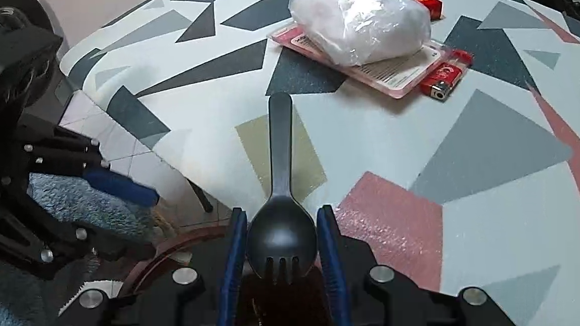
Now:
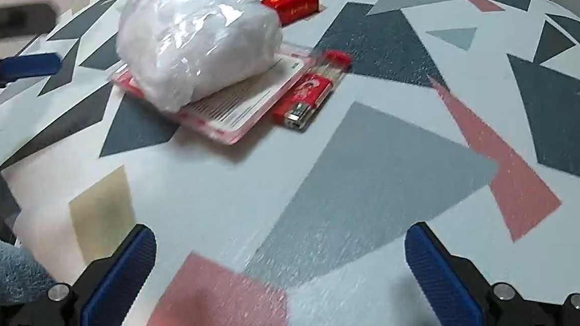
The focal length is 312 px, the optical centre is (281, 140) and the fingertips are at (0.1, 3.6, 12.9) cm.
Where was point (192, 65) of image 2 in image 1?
[373, 34]
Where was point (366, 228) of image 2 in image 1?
[489, 173]
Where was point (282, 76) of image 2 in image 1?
[426, 60]
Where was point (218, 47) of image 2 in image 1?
[391, 26]
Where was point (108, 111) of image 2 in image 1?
[267, 62]
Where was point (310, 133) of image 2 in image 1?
[448, 103]
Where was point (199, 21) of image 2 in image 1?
[378, 3]
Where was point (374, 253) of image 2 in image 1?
[496, 190]
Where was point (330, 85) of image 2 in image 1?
[460, 73]
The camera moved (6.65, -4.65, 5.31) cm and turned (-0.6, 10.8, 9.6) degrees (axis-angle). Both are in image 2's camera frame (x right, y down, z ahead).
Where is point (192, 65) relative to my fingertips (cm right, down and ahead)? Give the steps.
In image 1: (373, 34)
Lens distortion: too large to triangulate
Estimated depth ≈ 17.7 cm
Right of the camera ≈ -5.3 cm
Down from the camera ≈ -4.5 cm
From the fingertips = (right, down, depth) − fingertips = (-5.3, -4.5, 17.7) − (0.1, 3.6, 12.9) = (-5.4, -8.1, 4.8) cm
Between the fingers? no
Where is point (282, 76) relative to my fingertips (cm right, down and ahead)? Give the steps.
In image 1: (426, 60)
Lens distortion: too large to triangulate
Estimated depth ≈ 21.9 cm
Right of the camera = (x − centre x) × depth ÷ focal length = (282 − 281) × 21.9 ÷ 312 = 0.1 cm
Down from the camera = (y − centre y) × depth ÷ focal length = (76 − 140) × 21.9 ÷ 312 = -4.5 cm
From the fingertips = (right, down, depth) − fingertips = (0.1, -4.5, 21.9) − (0.1, 3.6, 12.9) = (0.0, -8.1, 9.0) cm
Between the fingers? no
